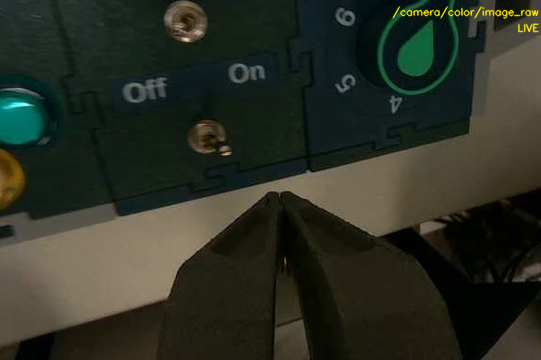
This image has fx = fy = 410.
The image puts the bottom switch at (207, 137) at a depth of 19.8 centimetres.
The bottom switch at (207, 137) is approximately 1.9 centimetres in width.
